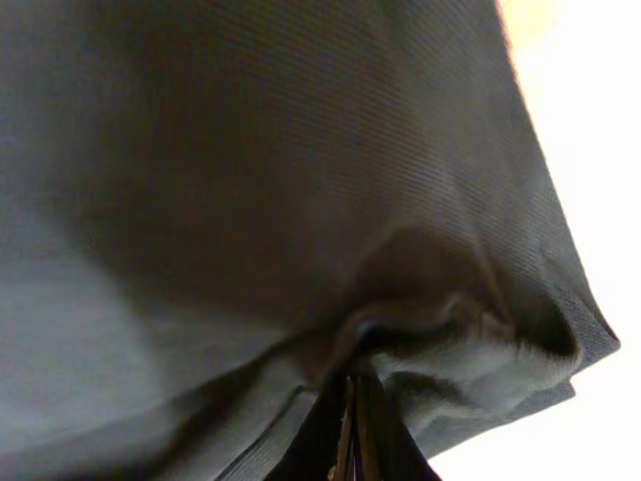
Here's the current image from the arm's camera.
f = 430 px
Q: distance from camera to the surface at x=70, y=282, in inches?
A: 4.0 in
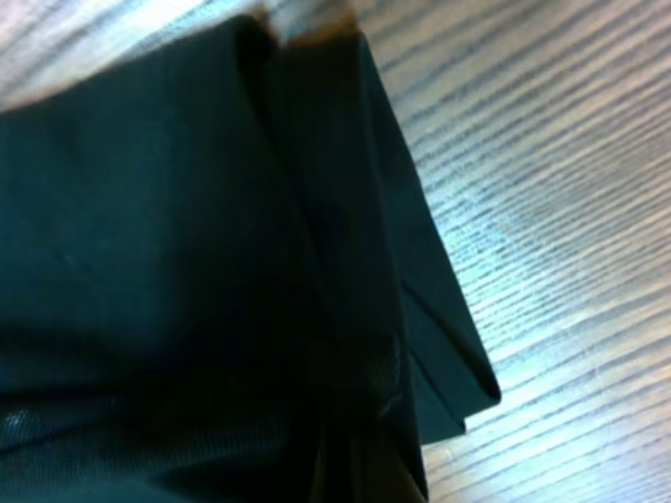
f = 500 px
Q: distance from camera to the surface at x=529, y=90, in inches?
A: 4.8 in
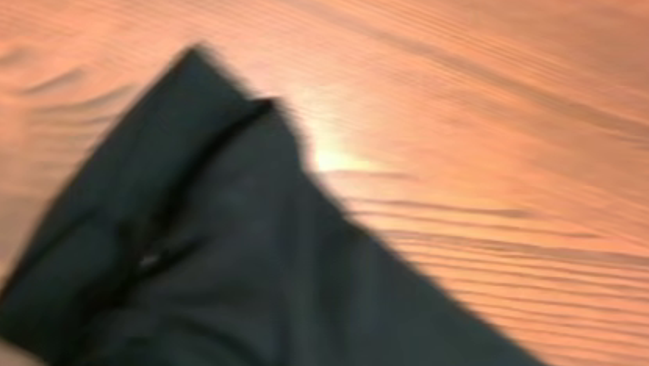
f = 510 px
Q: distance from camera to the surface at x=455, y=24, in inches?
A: 15.3 in
